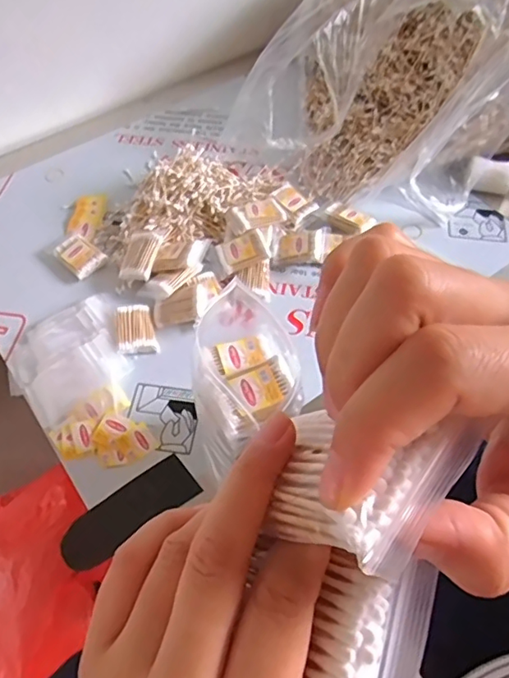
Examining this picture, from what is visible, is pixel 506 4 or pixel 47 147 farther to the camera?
pixel 47 147

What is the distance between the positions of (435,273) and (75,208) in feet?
2.882

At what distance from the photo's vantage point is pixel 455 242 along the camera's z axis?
2.926 ft

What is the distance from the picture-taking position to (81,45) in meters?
0.987

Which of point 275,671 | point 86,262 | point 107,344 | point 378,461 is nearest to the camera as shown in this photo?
point 378,461

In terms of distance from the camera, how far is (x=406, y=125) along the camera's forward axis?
0.985m

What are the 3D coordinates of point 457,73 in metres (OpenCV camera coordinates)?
(0.361, -0.472, 0.952)

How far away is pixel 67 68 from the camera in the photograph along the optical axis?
99.1 centimetres

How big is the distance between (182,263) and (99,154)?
36.8 cm

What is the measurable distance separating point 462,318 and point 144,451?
59.3cm

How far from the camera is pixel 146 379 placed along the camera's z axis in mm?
734

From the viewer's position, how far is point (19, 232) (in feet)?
2.932

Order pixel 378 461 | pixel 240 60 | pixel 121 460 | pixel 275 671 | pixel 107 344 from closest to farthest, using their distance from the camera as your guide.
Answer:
pixel 378 461 < pixel 275 671 < pixel 121 460 < pixel 107 344 < pixel 240 60

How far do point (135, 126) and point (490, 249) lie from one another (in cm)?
69.7

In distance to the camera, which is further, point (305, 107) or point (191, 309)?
point (305, 107)

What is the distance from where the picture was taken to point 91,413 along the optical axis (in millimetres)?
696

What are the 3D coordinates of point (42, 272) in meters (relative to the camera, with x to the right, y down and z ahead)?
(-0.335, -0.104, 0.845)

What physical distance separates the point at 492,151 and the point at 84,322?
73.7 cm

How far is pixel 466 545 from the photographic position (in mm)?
136

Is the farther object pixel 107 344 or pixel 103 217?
pixel 103 217

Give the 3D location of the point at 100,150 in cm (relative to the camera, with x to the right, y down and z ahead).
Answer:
(-29.0, -35.5, 100.9)

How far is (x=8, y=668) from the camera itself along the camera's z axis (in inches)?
28.63

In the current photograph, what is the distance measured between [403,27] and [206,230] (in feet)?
1.851
